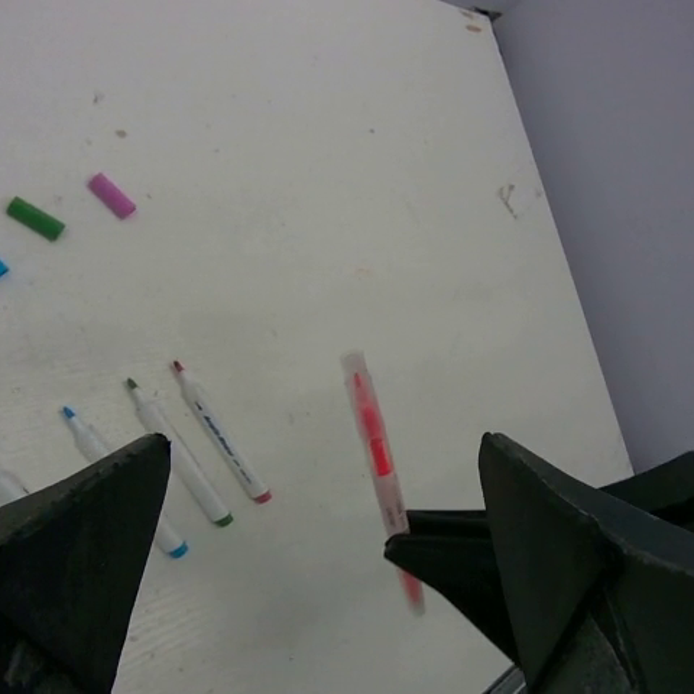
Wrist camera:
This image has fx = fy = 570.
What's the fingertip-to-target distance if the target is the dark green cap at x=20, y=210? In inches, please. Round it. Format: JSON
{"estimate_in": 11}
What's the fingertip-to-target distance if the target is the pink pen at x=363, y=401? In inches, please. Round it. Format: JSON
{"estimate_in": 12}
